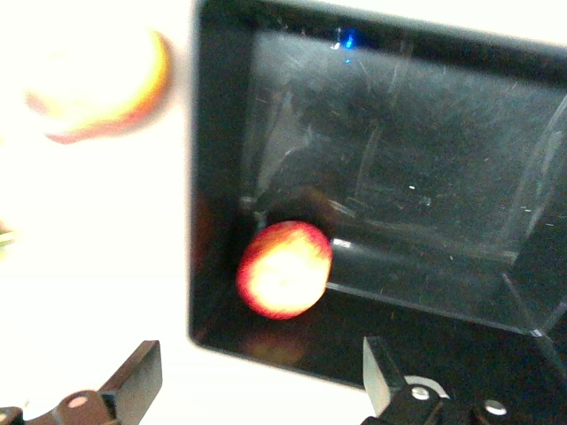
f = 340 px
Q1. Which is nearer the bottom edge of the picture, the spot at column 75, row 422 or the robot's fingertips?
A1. The spot at column 75, row 422.

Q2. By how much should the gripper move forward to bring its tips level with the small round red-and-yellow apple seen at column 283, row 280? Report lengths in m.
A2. About 0.103 metres.

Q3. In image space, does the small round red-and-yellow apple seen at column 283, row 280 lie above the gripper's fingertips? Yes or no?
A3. Yes.

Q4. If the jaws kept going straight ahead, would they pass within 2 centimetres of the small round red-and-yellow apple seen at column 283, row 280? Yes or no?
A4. Yes.

